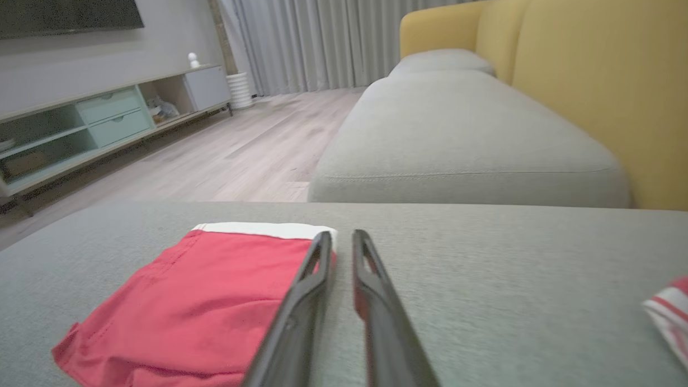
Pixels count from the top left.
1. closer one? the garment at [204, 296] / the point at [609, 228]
The garment at [204, 296].
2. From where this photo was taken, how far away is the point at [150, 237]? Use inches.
About 12.7 inches.
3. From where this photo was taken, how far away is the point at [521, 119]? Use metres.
It's 0.576 metres away.
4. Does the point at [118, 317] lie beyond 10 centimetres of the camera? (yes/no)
yes
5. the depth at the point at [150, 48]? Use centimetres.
234.5 centimetres.
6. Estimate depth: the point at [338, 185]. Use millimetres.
The depth is 512 millimetres.
